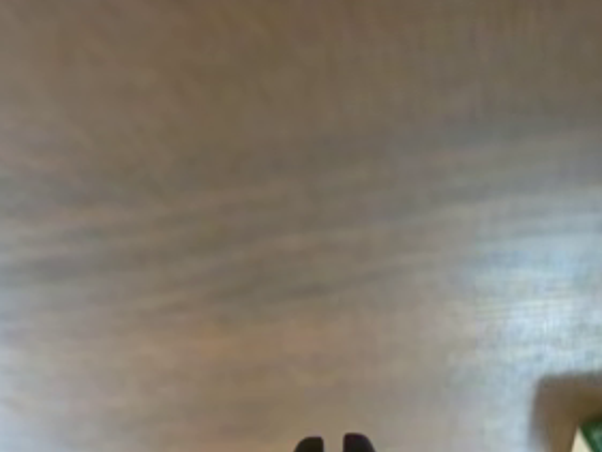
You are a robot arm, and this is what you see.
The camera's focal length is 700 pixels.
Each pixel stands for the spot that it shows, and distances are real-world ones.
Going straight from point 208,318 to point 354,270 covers 1.7 inches.
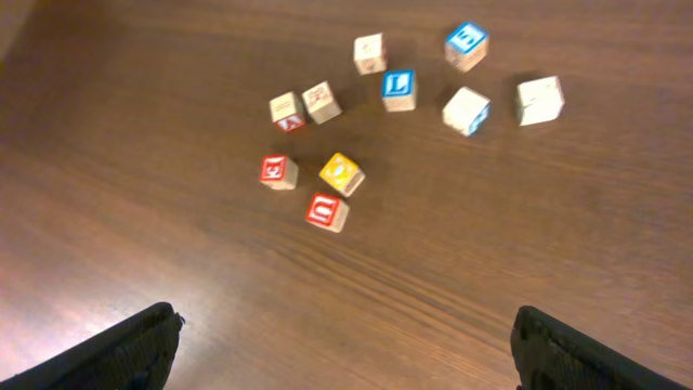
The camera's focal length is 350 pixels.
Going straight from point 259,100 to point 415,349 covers 13.9 inches.
